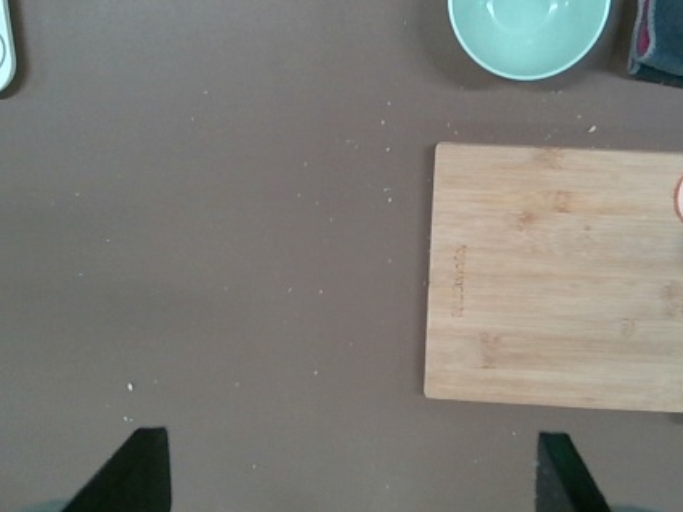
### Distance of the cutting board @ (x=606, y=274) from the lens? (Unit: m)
0.524

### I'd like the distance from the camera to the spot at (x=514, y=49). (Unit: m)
0.477

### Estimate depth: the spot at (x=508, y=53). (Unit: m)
0.475

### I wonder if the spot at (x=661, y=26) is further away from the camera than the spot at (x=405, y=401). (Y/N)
N

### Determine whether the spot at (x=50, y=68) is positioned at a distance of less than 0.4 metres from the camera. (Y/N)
N

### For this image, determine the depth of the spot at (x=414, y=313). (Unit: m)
0.576

